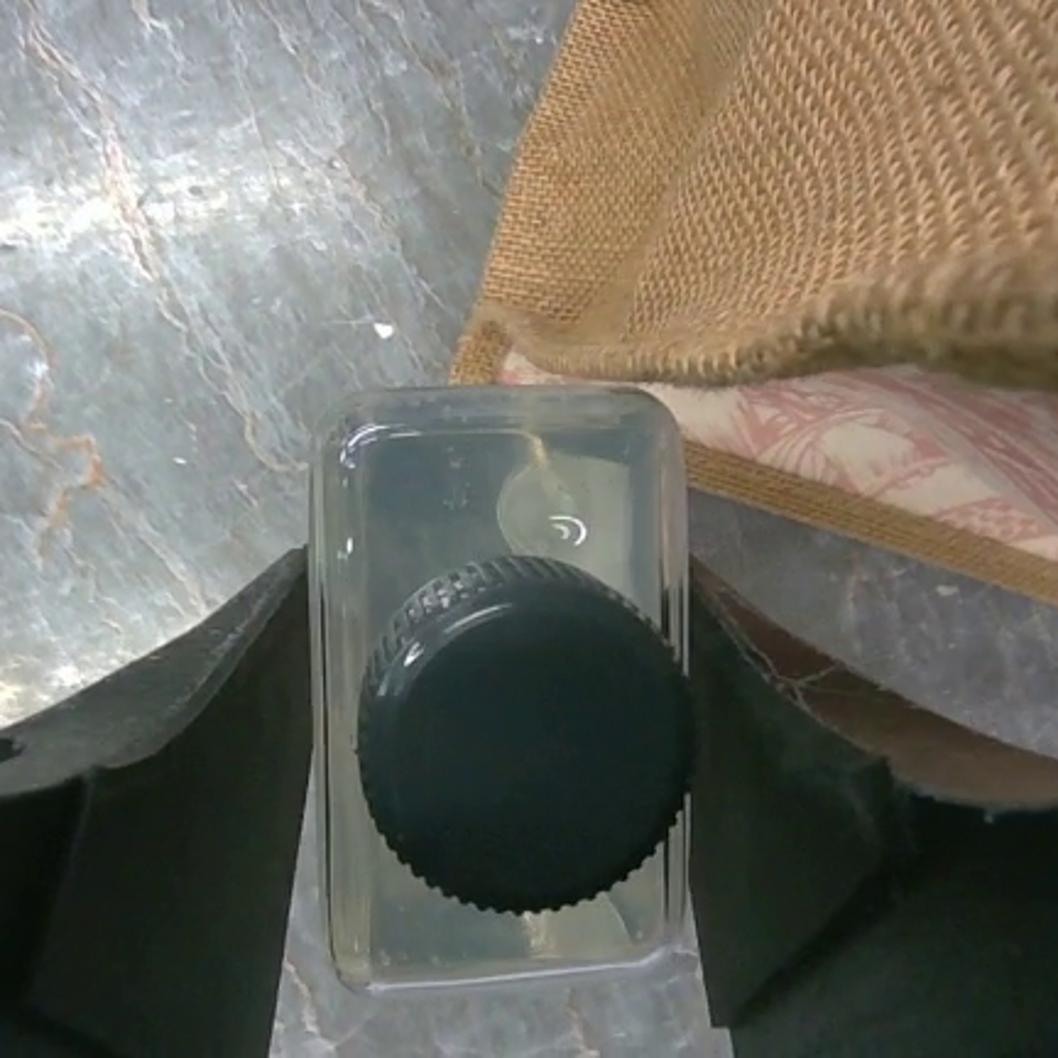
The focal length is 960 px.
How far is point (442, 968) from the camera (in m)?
0.127
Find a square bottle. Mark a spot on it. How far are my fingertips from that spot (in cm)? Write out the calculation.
Where the fingertips would meet: pixel (490, 581), depth: about 14.9 cm
Square bottle: pixel (503, 655), depth: about 10.5 cm
Forward = object depth - fingertip depth = 10.5 - 14.9 = -4.4 cm
Right of the fingertips: about 0.2 cm
Down from the fingertips: about 0.3 cm
Straight-line distance = sqrt(forward^2 + right^2 + down^2) = sqrt((-4.4)^2 + 0.2^2 + 0.3^2) = 4.4 cm
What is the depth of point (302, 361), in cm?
26.6
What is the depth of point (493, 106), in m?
0.272
